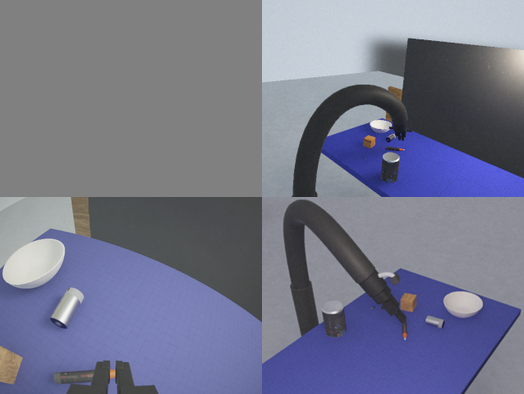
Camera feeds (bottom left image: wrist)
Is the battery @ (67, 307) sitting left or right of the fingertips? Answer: Left, as far as I can tell.
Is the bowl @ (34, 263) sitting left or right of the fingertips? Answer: Left, as far as I can tell.
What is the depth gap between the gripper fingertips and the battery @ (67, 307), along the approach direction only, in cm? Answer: Looks like 8.8 cm.
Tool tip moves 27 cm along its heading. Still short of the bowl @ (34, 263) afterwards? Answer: no
